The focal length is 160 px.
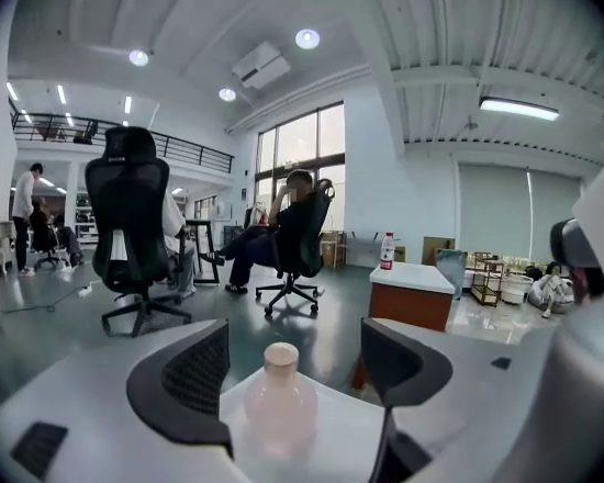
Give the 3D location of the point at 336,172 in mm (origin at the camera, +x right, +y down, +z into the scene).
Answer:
(946, -1876, 4283)

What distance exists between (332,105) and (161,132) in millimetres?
5539

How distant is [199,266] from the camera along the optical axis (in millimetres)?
2016

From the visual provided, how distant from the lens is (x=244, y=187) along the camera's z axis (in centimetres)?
596.5

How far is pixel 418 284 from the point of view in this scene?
0.674 meters

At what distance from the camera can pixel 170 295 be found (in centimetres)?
117.9

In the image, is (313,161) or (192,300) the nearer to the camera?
(192,300)

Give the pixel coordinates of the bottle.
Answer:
(277, 407)

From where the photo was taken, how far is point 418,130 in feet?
7.920

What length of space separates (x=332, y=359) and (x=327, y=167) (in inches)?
179.98

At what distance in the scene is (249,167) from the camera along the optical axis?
579.2 centimetres

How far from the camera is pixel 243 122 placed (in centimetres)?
527.1

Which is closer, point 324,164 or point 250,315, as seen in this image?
point 250,315

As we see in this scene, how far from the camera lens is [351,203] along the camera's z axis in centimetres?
381.5

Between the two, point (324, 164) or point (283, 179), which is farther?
point (283, 179)

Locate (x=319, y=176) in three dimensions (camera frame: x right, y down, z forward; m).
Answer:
(0.492, -1.886, 4.572)

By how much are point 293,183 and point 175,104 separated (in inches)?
253.64

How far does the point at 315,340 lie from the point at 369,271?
2402mm
